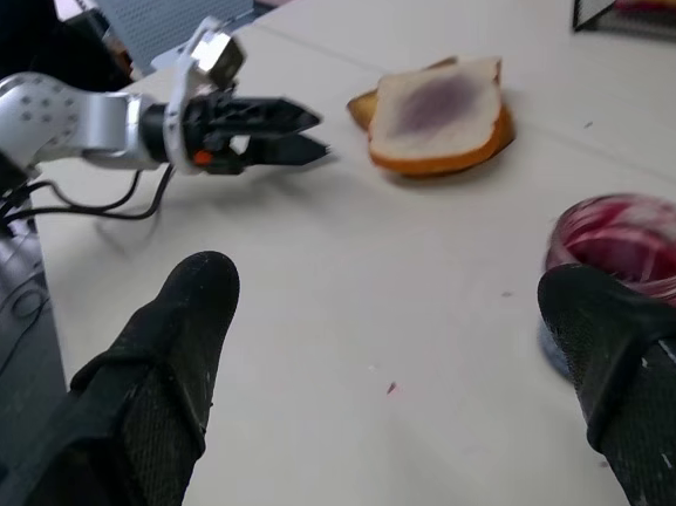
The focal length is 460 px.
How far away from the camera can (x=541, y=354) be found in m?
0.233

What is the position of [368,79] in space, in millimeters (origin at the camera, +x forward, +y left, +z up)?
(486, -32, 184)

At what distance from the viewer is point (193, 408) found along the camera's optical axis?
0.077 metres

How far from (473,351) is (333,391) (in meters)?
0.078

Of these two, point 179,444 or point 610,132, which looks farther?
point 610,132

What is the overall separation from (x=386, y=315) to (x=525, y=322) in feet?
0.252

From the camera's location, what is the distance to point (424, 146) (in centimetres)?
34.6

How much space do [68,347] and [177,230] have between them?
12.0 cm

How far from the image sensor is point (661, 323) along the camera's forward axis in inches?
2.67

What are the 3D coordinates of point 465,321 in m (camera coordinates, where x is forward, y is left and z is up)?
(0.256, -0.071, -0.038)

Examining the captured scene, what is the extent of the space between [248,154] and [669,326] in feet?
1.187

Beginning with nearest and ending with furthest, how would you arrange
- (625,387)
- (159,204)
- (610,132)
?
(625,387)
(610,132)
(159,204)

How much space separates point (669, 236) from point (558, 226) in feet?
0.136

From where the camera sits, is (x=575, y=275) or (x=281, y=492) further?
(x=281, y=492)

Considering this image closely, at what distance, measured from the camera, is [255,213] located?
37.7 cm

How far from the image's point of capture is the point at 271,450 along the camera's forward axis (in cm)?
23.8

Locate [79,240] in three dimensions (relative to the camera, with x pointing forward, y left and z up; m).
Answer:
(0.420, 0.235, 0.011)

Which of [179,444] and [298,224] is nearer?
[179,444]

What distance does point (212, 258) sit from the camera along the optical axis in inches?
3.91

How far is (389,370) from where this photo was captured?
0.815 feet

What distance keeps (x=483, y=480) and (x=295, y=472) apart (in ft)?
0.292

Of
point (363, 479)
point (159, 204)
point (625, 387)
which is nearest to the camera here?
point (625, 387)

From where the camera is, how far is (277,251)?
339mm
